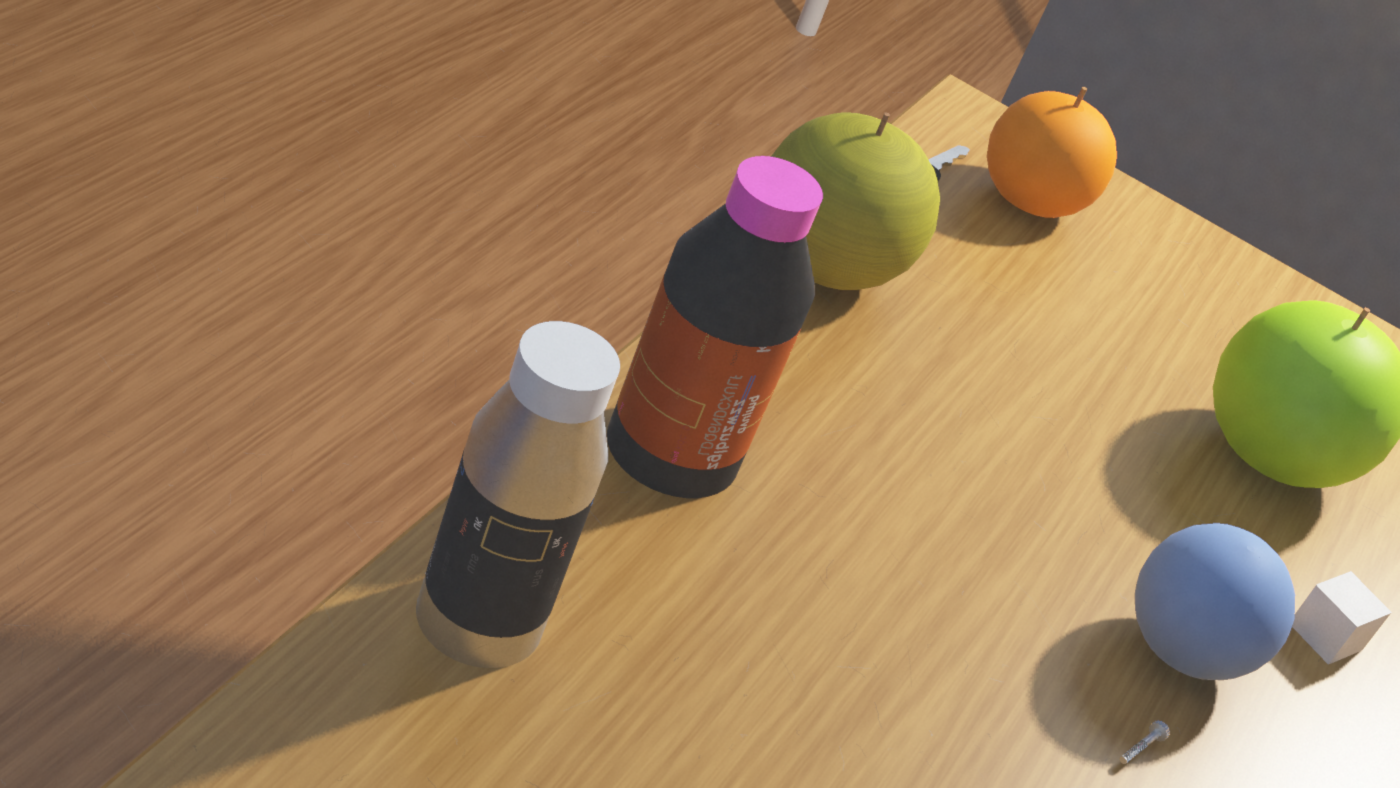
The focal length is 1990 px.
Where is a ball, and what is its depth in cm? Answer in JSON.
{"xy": [1214, 602], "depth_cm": 69.6}
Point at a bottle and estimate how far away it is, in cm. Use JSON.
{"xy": [520, 499], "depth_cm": 58.5}
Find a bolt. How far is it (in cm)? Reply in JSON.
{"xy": [1155, 733], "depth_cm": 69.7}
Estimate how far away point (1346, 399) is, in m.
0.792
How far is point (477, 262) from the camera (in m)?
2.018
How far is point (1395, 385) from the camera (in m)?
0.802
